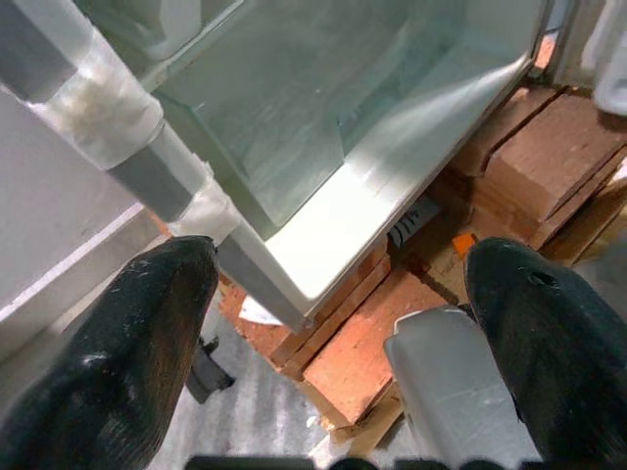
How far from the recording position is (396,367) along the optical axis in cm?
27.6

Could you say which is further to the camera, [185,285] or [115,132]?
[115,132]

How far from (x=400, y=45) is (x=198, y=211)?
34.2 cm

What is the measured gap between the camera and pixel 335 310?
0.541 meters

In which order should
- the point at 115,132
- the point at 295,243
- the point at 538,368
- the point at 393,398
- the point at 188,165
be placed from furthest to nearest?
1. the point at 393,398
2. the point at 295,243
3. the point at 188,165
4. the point at 115,132
5. the point at 538,368

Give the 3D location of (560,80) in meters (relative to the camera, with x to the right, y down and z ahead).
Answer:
(0.301, -0.193, 0.494)

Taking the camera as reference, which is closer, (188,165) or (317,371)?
(188,165)

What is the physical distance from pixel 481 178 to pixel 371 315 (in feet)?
0.815

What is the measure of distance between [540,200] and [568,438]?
1.610 feet

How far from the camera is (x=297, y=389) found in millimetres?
644

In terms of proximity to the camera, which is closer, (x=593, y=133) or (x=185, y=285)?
(x=185, y=285)

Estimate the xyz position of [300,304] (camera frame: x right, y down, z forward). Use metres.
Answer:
(-0.018, 0.066, 0.384)

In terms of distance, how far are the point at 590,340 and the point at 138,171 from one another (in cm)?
16.1

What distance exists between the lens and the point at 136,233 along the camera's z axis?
2.684 feet

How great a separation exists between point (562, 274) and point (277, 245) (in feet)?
1.219

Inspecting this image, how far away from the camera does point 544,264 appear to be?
0.078m

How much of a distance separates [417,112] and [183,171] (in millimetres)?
373

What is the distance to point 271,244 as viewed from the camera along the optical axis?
0.436m

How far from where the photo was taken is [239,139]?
329mm

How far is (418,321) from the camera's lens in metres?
0.292

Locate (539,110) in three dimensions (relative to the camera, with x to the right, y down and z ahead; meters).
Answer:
(0.287, -0.164, 0.517)

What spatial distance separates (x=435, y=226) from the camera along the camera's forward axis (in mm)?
682

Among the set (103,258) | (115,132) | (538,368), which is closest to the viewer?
(538,368)
